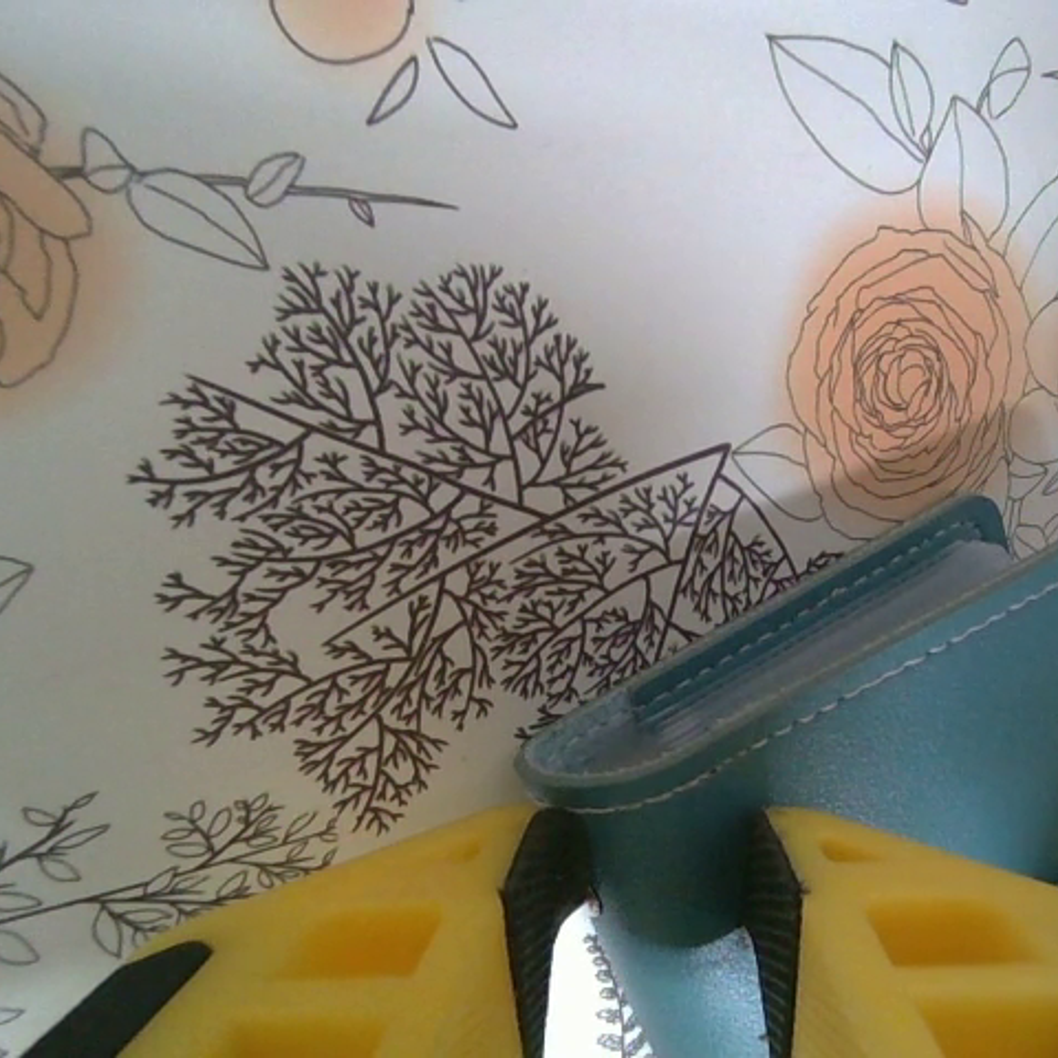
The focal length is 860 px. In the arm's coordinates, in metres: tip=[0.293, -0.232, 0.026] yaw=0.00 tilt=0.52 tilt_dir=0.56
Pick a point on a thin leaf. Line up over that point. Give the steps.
Thin leaf: pixel (184, 210)
Going straight down, the gripper lands at: (652, 844)
Gap right in the picture ≈ -0.040 m
Gap up in the picture ≈ 0.065 m
Picture right, in the arm's axes = (cos(yaw), sin(yaw)) = (cos(0.00), sin(0.00)) = (1.000, 0.000)
Picture up, in the arm's axes = (-sin(yaw), cos(yaw)) = (0.000, 1.000)
Move = gap right × picture right + gap up × picture up = -0.040 × (1.000, 0.000) + 0.065 × (0.000, 1.000) = (-0.040, 0.065) m
New position = tip + move = (0.293, -0.232) + (-0.040, 0.065) = (0.253, -0.167) m
Distance to move = √((-0.040)² + 0.065²) = 0.076 m
Lined up to begin with (within 0.02 m)? 0.076 ≥ 0.02, so no
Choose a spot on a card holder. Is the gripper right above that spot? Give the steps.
Card holder: pixel (940, 695)
Going straight down, the gripper lands at: (652, 844)
Gap right in the picture ≈ 0.031 m
Gap up in the picture ≈ 0.015 m
Picture right, in the arm's axes = (cos(yaw), sin(yaw)) = (cos(0.00), sin(0.00)) = (1.000, 0.000)
Picture up, in the arm's axes = (-sin(yaw), cos(yaw)) = (0.000, 1.000)
Move = gap right × picture right + gap up × picture up = 0.031 × (1.000, 0.000) + 0.015 × (0.000, 1.000) = (0.031, 0.015) m
New position = tip + move = (0.293, -0.232) + (0.031, 0.015) = (0.324, -0.217) m
Distance to move = √(0.031² + 0.015²) = 0.034 m
Lined up (within 0.02 m)? 0.034 ≥ 0.02, so no
